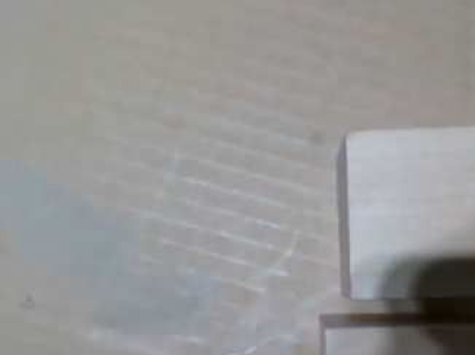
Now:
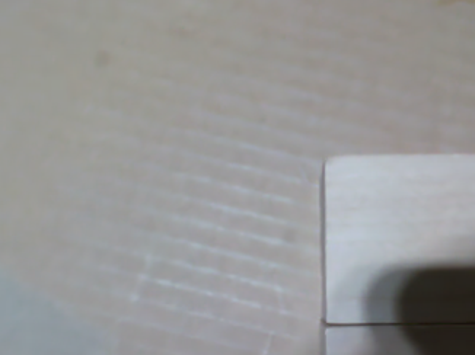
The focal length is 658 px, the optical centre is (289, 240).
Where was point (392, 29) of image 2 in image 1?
out of view
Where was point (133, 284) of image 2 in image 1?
[160, 181]
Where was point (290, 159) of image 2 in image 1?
[320, 61]
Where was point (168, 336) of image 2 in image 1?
[193, 234]
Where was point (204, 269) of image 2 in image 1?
[231, 169]
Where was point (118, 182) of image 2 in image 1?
[148, 81]
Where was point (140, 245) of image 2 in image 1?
[168, 143]
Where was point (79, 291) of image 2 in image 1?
[107, 187]
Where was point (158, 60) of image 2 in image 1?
out of view
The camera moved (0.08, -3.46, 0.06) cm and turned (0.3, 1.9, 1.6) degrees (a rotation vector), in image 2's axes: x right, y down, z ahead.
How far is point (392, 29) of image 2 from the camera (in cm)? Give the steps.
Same point in image 1: out of view, so can't triangulate
Estimated depth ≈ 24.3 cm
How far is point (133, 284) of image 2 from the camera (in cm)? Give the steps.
Same point in image 1: (160, 181)
Lens distortion: small
Without the rotation = (160, 181) rotated by (-0.3, -1.9, -1.6) degrees = (136, 188)
Shift in y = 188 - 284 = -96 px
Pixels from centre = 188 - 240 = -52 px
Depth = (focal length × move down - pixels from centre × move ahead) / shift = (658 × (-3.46) - (-52) × 0.06) / (-96) = (-2276.68 - (-3.12)) / (-96) = -2273.56 / (-96) = 23.7 cm
